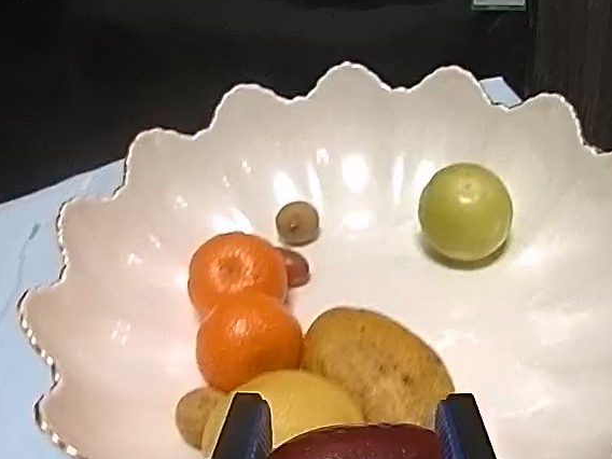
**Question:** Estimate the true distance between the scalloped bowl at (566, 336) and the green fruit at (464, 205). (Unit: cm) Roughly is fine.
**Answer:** 8

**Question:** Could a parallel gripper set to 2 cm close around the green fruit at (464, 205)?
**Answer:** no

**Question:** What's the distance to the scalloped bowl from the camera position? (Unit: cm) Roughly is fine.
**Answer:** 29

